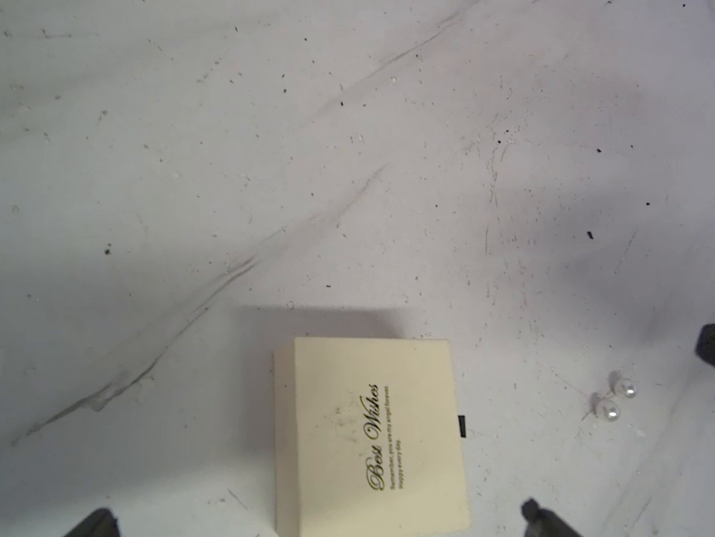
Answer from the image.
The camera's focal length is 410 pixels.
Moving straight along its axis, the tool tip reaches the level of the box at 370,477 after 59 mm.
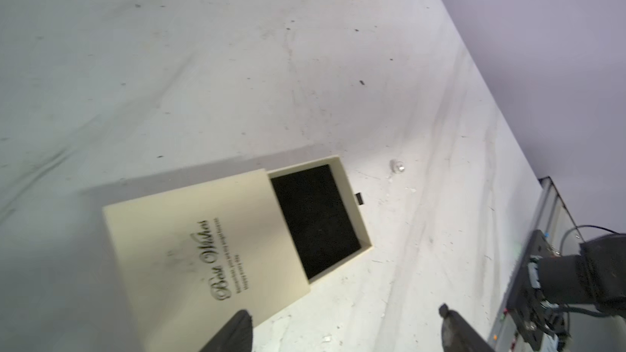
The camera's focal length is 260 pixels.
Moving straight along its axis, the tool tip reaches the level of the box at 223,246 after 47 mm.
